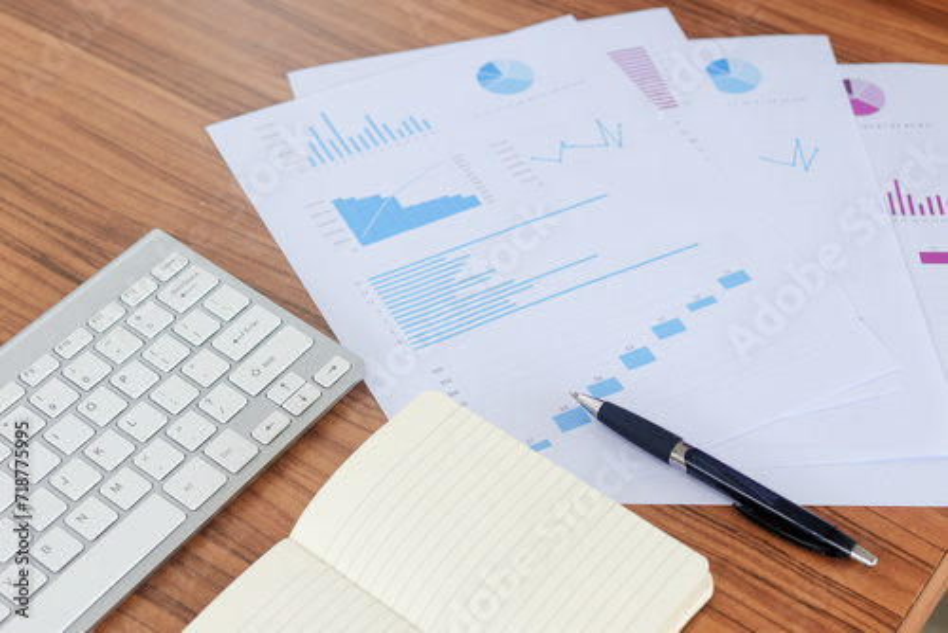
**Question:** So how far away from us is the pen clip located at (x=782, y=529) in this picture?
**Answer:** 61.5 centimetres

**Question:** the camera and the graph paper document located at (x=545, y=245) more than 100 centimetres apart? Return a boolean.
**Answer:** false

**Question:** how far apart the black ballpoint pen located at (x=730, y=484) and the keyboard key located at (x=272, y=361)
**Answer:** 19.2 centimetres

**Question:** Give me the range from the camera to the black ballpoint pen located at (x=730, y=484).
**Answer:** 62.2 centimetres

**Question:** What's the z-distance of the keyboard key located at (x=272, y=361) from the camera?
**Answer:** 65.5 centimetres

**Question:** Report the depth value at the surface at (x=742, y=175).
**Answer:** 76.1 centimetres

